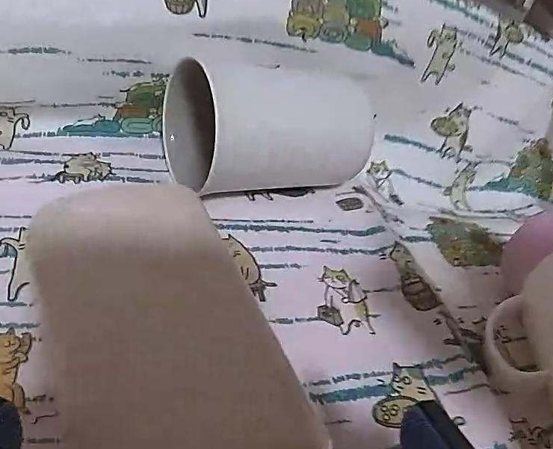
3D distance between the white handleless cup @ (270, 137) and the point at (209, 421) ... 16.1 centimeters
range delta the point at (523, 17) minus the point at (116, 152) ... 5.0 centimeters
